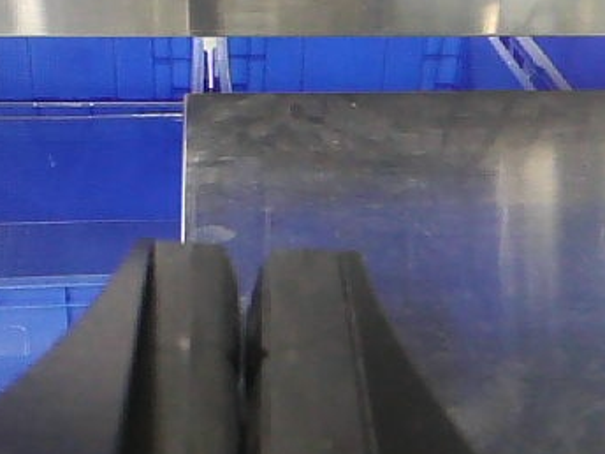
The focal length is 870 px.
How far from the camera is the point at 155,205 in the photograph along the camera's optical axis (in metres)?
1.185

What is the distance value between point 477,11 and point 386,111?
0.311 feet

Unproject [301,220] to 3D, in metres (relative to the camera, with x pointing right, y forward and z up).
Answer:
(0.000, 0.503, 0.004)

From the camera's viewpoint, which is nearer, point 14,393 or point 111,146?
point 14,393

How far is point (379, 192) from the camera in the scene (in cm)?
53.1

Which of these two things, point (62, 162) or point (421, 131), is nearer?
point (421, 131)

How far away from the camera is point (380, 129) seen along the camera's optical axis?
23.36 inches

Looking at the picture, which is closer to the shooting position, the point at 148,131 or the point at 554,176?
the point at 554,176

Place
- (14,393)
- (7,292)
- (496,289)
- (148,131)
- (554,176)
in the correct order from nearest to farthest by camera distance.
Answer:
(14,393) < (496,289) < (554,176) < (7,292) < (148,131)

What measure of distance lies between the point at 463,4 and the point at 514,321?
25.5cm

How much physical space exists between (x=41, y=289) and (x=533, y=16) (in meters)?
0.513

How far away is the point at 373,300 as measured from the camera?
0.106 metres

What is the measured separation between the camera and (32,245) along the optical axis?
114.3 centimetres

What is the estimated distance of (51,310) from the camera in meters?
0.859

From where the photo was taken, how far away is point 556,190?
21.37 inches

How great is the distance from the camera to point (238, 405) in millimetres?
92

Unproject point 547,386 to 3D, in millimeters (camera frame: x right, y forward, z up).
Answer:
(108, 414, -69)

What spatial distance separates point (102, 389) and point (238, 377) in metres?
0.018

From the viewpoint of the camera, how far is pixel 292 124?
59.3 cm

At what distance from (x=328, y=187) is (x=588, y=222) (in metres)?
0.149

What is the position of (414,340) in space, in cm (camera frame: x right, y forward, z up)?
(5.2, 43.1, -5.3)

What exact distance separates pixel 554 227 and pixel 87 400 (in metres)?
0.460

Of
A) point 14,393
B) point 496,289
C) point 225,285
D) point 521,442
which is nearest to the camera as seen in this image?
point 14,393
